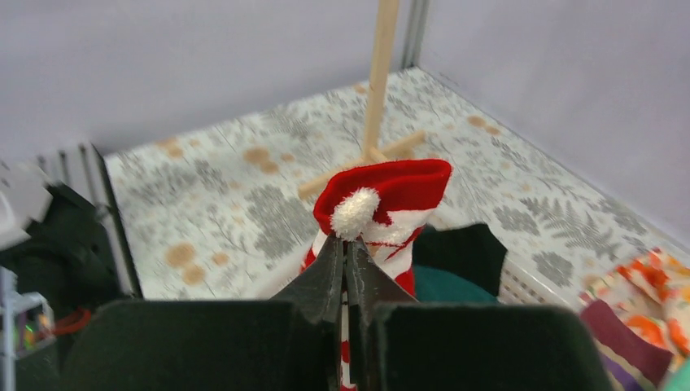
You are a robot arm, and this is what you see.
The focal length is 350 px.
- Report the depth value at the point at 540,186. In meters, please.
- 0.612 meters
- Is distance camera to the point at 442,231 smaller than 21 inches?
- Yes
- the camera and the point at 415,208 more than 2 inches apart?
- Yes
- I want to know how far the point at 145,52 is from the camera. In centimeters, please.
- 57.2 centimeters
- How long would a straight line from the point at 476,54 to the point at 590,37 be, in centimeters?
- 22.4 centimeters
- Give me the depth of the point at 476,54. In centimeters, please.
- 74.3 centimeters
